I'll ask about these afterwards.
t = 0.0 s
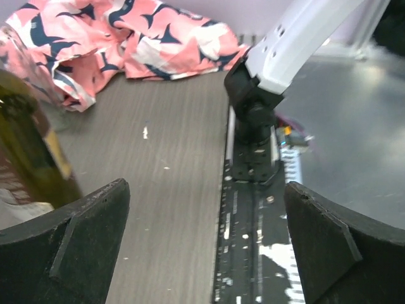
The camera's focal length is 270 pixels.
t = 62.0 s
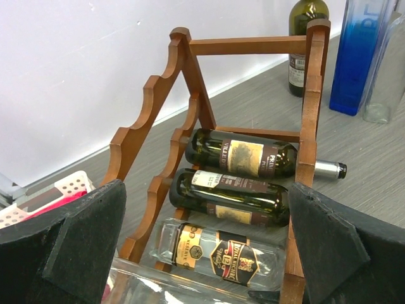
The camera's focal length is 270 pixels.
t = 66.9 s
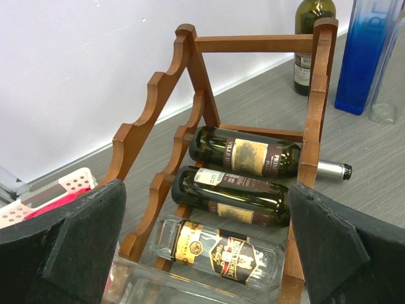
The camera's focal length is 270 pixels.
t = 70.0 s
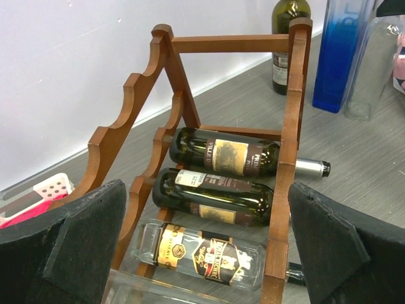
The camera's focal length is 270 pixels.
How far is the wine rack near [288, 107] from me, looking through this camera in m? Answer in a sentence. The range from the camera to the wine rack near [288, 107] is 0.288 m.
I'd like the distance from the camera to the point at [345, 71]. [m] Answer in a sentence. Seen from the camera, the point at [345, 71] lies at a depth of 0.503 m.
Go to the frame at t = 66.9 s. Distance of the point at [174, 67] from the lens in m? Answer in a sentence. The z-distance from the camera to the point at [174, 67] is 0.408 m.
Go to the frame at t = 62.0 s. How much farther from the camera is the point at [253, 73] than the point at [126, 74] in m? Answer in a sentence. The offset in depth of the point at [253, 73] relative to the point at [126, 74] is 0.116 m.
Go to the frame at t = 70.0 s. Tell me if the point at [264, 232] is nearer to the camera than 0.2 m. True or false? False
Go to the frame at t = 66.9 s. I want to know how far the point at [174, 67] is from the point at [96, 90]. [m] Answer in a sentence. A straight line from the point at [174, 67] to the point at [96, 90] would be 0.282 m long.
